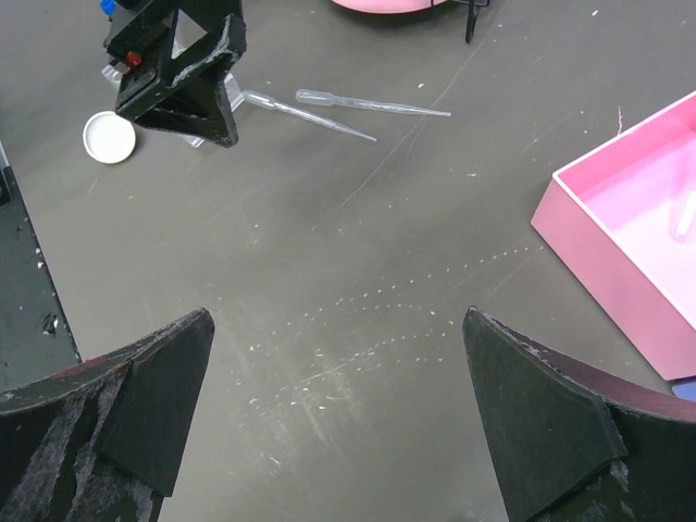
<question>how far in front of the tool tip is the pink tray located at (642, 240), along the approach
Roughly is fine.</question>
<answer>14 cm</answer>
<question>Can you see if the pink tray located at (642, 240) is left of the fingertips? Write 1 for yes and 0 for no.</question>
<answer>0</answer>
